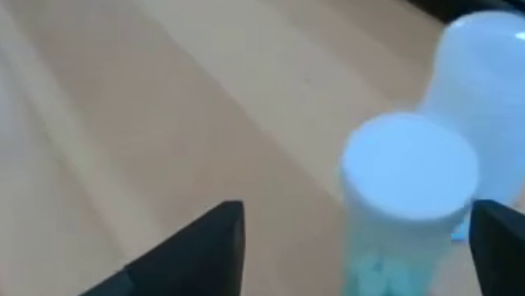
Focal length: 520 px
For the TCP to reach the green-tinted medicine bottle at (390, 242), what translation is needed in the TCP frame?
0.003 metres right, 0.000 metres down, 0.007 metres back
